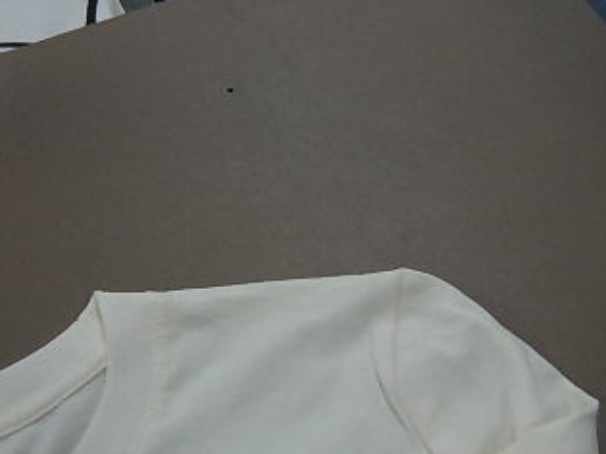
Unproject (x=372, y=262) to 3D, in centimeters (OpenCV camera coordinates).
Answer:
(3.0, 1.5, 38.9)

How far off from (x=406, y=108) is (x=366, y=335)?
0.383ft

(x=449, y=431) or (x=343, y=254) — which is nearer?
(x=449, y=431)

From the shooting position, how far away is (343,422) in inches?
13.90

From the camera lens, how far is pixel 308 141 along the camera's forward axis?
1.371 ft

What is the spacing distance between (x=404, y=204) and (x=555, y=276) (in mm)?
73

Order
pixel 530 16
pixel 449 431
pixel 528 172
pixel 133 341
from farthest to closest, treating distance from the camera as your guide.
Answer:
pixel 530 16 → pixel 528 172 → pixel 133 341 → pixel 449 431

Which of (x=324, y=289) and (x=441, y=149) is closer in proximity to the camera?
(x=324, y=289)

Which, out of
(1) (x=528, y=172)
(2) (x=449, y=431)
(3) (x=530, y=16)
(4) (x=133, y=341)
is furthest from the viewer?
(3) (x=530, y=16)

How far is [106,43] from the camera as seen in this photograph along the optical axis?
445 millimetres

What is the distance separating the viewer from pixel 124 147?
0.418 metres

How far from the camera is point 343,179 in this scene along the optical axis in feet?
1.338

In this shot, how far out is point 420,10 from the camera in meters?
0.451

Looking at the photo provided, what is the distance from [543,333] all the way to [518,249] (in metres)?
0.040

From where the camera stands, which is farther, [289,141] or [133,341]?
[289,141]

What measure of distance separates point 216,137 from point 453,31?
5.16 inches

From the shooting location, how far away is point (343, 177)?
40.8 cm

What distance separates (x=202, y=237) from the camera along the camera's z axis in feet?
1.299

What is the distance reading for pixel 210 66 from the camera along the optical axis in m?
0.438

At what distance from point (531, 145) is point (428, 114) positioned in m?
0.051

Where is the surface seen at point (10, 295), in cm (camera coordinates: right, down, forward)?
(-12.2, 2.8, 38.6)

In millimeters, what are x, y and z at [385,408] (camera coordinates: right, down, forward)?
(33, 72, 355)

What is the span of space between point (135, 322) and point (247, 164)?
0.088 metres
